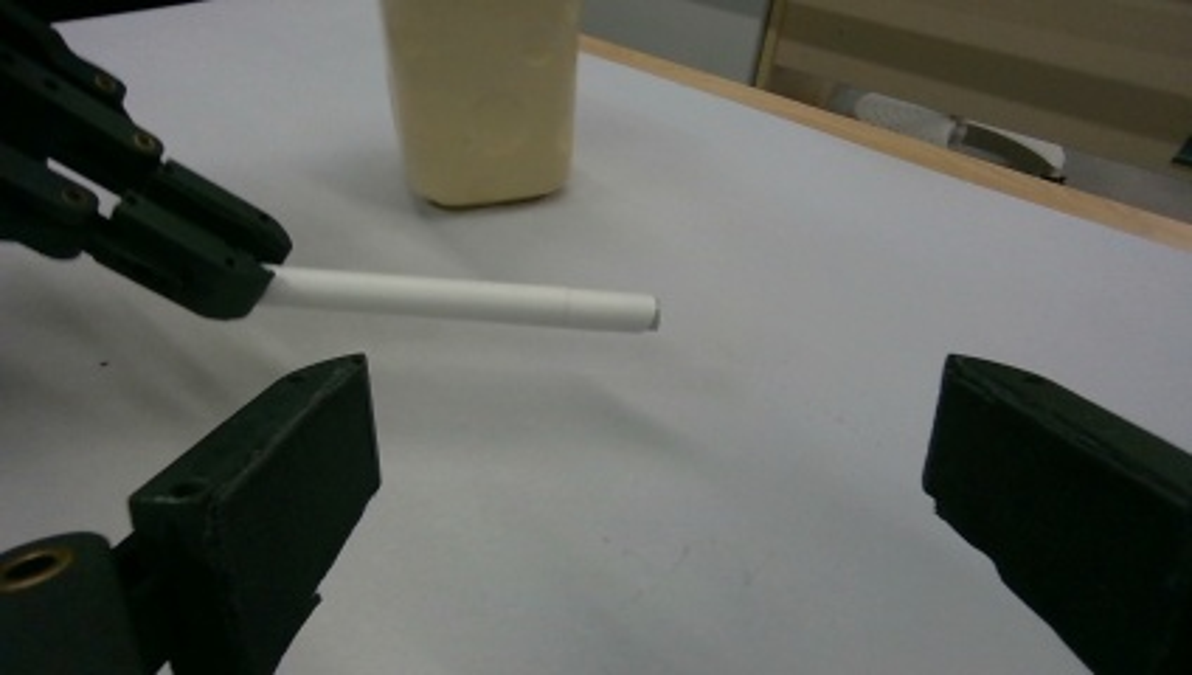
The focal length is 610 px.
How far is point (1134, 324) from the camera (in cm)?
26.7
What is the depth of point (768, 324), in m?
0.25
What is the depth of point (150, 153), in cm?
17.6
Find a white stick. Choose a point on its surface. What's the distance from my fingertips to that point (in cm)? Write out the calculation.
Where the fingertips would meet: at (643, 372), depth ≈ 11.2 cm
White stick: at (507, 302), depth ≈ 18.8 cm
Forward = object depth - fingertip depth = 18.8 - 11.2 = 7.6 cm
Right of the fingertips ≈ -3.6 cm
Down from the fingertips ≈ -1.7 cm
Distance = √(forward² + right² + down²) = √(7.6² + (-3.6)² + (-1.7)²) = 8.6 cm
